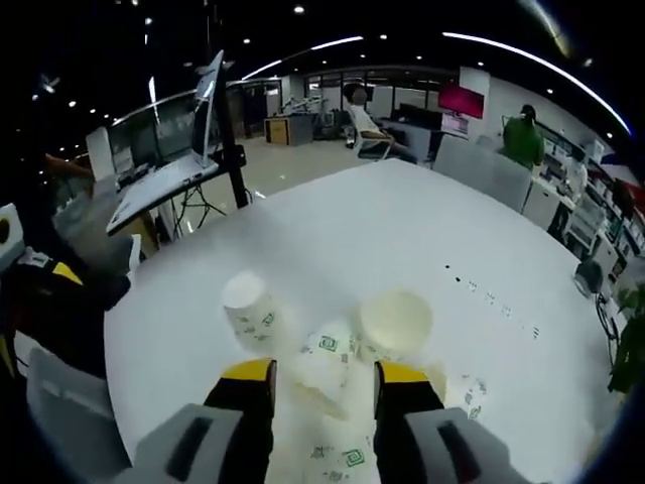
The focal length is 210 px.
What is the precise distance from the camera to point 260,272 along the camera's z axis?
35.2 centimetres

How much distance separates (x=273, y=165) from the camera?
3148 millimetres

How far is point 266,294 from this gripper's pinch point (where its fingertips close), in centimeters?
12.2

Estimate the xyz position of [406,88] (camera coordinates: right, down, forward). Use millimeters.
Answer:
(1739, -3552, 3124)

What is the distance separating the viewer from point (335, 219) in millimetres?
477

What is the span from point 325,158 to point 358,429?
368.2 cm

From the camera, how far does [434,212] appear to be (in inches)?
20.36

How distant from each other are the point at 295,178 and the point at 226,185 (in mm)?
998

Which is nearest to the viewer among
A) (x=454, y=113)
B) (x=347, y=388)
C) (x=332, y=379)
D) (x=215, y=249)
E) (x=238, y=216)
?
(x=332, y=379)

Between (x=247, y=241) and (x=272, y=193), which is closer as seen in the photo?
(x=247, y=241)

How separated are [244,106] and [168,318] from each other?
5.92 meters

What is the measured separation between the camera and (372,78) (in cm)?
337.8

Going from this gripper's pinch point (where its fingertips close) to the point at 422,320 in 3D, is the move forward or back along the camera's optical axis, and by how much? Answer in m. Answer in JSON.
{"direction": "forward", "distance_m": 0.061}

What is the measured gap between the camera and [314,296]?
12.30 inches

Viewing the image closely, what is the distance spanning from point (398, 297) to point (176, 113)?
5.98 m

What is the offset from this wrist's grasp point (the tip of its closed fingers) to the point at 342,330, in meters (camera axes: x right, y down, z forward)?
(0.008, 0.019, 0.082)

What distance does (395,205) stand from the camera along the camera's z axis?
1.759 feet

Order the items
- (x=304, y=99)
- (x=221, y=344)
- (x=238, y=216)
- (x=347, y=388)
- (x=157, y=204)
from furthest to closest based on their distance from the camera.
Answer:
1. (x=304, y=99)
2. (x=238, y=216)
3. (x=157, y=204)
4. (x=221, y=344)
5. (x=347, y=388)

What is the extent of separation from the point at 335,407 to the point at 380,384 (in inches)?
6.02

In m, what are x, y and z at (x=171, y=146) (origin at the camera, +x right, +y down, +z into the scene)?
(-3.757, -2.772, 3.741)

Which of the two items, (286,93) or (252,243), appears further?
(286,93)

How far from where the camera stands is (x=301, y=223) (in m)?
0.47

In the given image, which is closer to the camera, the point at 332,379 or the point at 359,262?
the point at 332,379

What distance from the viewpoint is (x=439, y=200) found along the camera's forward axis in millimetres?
581

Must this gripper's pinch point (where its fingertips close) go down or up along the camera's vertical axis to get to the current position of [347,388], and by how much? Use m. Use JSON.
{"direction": "down", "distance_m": 0.093}

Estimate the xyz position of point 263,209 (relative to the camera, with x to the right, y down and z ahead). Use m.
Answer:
(-0.154, -0.126, 0.523)

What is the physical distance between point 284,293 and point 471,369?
0.30 metres
